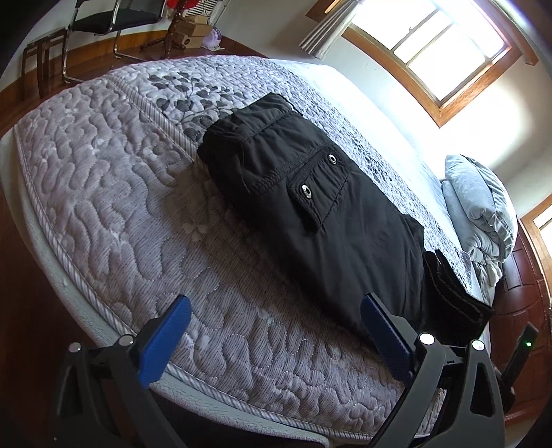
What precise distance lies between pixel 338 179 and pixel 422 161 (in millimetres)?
1475

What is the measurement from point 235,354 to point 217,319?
28mm

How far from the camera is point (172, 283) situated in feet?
0.432

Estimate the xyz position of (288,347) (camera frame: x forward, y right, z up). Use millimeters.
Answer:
(154, 9, -91)

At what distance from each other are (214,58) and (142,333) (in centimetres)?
55.3

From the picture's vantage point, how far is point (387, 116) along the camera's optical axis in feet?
5.223

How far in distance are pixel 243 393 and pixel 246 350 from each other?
0.035 meters

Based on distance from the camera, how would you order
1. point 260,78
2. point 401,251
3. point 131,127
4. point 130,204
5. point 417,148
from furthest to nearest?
point 417,148
point 260,78
point 401,251
point 131,127
point 130,204

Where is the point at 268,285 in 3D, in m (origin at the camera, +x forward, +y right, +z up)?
(0.175, -0.007, -0.042)

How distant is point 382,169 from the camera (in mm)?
534

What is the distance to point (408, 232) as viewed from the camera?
27.9cm

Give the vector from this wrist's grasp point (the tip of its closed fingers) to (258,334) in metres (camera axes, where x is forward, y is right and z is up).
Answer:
(0.016, -0.013, -0.040)

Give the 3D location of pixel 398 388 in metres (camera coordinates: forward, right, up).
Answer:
(0.195, 0.166, -0.208)

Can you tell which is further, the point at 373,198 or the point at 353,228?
the point at 373,198

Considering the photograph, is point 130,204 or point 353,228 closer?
point 130,204

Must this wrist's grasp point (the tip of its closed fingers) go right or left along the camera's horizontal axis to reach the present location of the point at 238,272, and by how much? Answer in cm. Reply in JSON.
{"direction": "left", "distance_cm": 3.0}

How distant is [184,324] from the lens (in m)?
0.097

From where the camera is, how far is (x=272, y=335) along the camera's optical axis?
0.153m

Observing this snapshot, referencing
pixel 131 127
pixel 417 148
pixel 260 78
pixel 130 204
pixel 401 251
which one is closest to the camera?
pixel 130 204

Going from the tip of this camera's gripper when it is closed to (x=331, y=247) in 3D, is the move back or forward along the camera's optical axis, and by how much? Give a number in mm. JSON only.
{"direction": "forward", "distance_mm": 37}

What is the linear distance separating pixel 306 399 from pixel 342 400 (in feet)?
0.142

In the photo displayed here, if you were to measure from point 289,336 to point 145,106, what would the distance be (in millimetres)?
282

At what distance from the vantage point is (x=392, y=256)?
8.84 inches

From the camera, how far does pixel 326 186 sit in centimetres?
19.0

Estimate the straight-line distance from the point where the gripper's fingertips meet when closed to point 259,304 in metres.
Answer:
0.039

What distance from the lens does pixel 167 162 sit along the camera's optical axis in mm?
172
